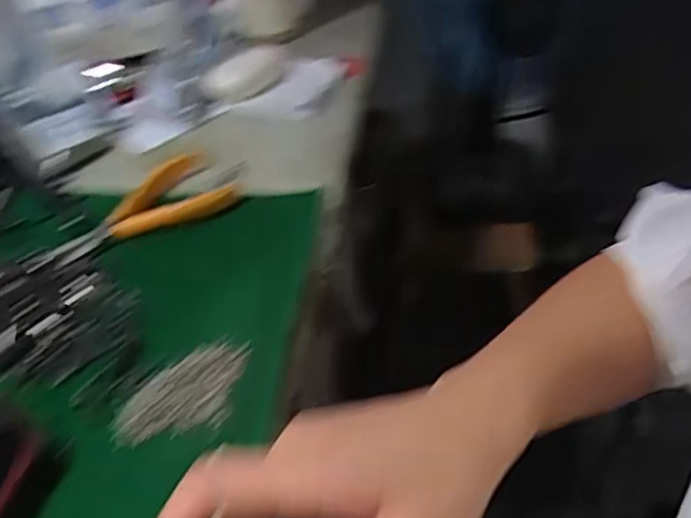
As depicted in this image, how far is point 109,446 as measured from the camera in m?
0.336

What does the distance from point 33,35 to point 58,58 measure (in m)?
0.034

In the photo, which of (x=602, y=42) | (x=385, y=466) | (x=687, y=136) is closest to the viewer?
(x=385, y=466)

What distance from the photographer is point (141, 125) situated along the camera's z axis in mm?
632

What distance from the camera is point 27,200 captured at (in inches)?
21.04

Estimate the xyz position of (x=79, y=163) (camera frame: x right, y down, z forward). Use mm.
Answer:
(-241, -87, 563)

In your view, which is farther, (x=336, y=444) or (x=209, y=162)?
(x=209, y=162)

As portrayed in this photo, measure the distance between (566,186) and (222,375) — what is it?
0.968 meters

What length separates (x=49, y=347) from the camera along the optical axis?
378 millimetres

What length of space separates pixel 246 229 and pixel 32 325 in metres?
0.179

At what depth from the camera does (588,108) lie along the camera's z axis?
1.087m

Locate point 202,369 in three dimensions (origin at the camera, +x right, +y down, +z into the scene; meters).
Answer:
(-0.083, 0.064, 0.360)

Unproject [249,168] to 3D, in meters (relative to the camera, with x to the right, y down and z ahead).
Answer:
(-0.086, -0.081, 0.558)

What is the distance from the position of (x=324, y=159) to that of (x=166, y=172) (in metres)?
0.145

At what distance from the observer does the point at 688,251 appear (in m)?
0.325

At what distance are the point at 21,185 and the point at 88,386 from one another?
0.274 meters

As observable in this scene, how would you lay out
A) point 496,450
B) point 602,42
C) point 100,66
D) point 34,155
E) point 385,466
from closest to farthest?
1. point 385,466
2. point 496,450
3. point 34,155
4. point 100,66
5. point 602,42

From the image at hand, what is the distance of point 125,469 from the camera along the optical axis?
32.4 centimetres

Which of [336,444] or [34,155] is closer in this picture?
[336,444]

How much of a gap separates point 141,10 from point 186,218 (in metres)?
0.344

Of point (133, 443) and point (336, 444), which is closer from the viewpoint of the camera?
point (336, 444)

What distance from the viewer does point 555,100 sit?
102.9 cm

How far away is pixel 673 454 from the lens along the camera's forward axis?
16.90 inches
